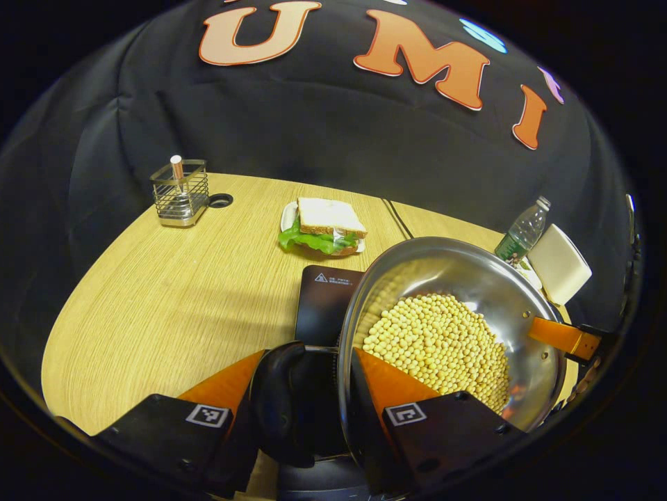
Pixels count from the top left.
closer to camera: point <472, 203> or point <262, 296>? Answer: Point <262, 296>
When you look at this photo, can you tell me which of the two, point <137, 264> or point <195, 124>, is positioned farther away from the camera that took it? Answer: Point <195, 124>
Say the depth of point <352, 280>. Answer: Approximately 253 mm
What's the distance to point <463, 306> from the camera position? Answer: Approximately 225 mm
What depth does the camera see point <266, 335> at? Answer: Approximately 220 mm
